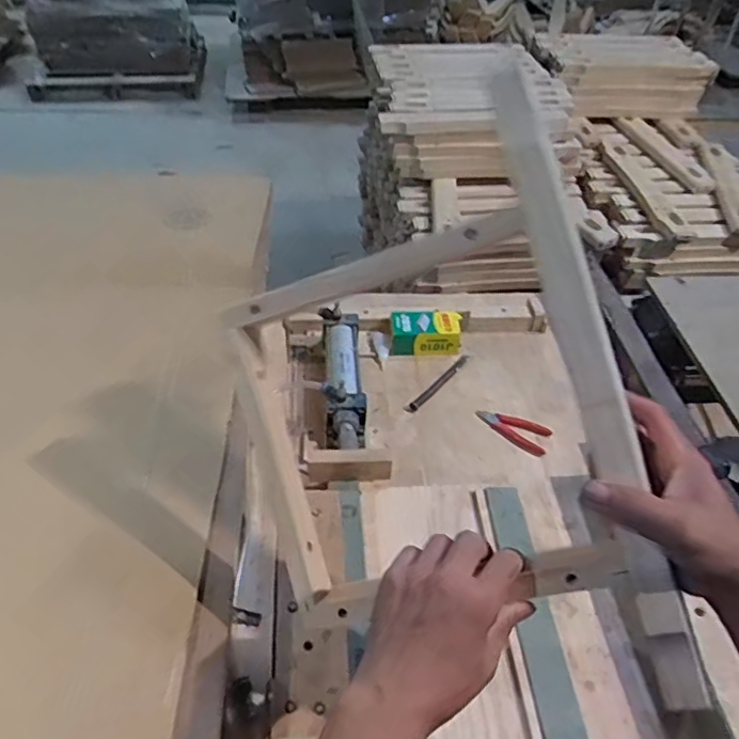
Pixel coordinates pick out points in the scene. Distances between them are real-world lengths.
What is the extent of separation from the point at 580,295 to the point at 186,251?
2.395 feet

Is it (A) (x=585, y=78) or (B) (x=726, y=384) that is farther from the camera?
(A) (x=585, y=78)

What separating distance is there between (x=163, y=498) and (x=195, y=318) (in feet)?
1.047

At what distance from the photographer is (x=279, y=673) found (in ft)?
2.077

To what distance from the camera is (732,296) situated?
3.306 feet

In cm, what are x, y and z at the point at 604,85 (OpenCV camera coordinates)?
(65.7, -79.1, 171.2)

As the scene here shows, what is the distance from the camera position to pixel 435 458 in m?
0.931

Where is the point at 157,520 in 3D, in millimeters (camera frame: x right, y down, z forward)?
(-226, 161, 655)

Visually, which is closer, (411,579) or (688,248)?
(411,579)

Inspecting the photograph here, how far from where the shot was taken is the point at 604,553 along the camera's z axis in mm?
458

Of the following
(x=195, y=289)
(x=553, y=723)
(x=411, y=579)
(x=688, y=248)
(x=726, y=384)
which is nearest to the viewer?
(x=411, y=579)

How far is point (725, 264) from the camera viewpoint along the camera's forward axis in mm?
1494

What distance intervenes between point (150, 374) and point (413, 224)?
3.028ft

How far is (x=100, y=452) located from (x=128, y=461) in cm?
3.4

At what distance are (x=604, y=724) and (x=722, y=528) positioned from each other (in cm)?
37.2

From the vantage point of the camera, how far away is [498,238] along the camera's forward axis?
1.486 ft

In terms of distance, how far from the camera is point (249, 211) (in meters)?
1.063

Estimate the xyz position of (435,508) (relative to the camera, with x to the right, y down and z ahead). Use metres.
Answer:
(0.092, 0.194, 0.856)

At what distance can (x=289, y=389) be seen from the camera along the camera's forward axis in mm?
967

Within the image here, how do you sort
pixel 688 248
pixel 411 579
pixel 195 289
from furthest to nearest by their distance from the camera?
pixel 688 248, pixel 195 289, pixel 411 579

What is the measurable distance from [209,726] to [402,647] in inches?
9.54

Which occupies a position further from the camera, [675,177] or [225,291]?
[675,177]

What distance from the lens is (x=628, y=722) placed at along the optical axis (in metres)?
0.678
